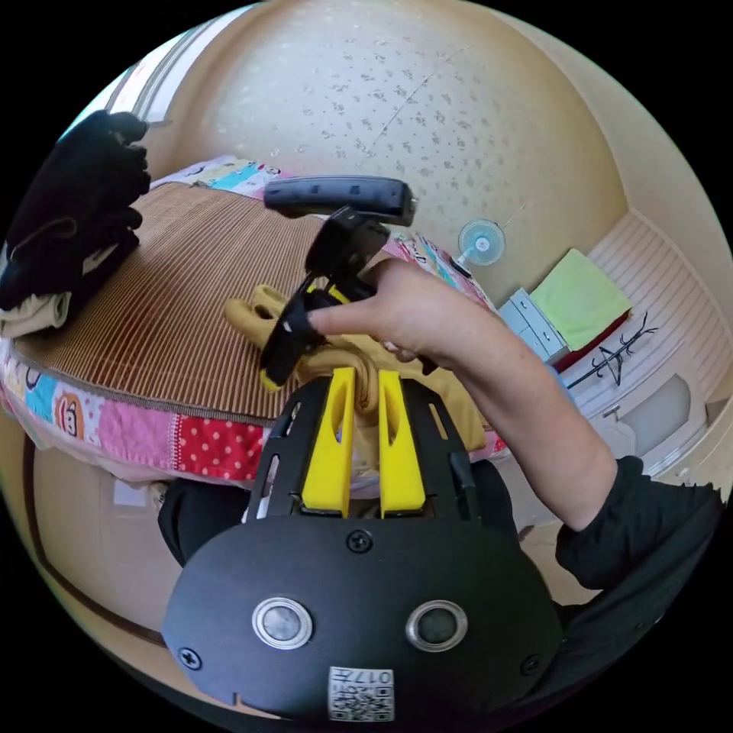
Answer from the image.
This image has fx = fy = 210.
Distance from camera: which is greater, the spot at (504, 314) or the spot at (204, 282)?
The spot at (504, 314)
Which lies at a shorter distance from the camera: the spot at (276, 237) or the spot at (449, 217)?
The spot at (276, 237)
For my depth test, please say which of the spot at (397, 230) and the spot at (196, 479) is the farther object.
The spot at (397, 230)
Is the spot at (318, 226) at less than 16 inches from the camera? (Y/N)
N
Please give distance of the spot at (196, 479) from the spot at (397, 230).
Around 56.9 inches
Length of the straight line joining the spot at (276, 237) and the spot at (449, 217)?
Around 60.8 inches
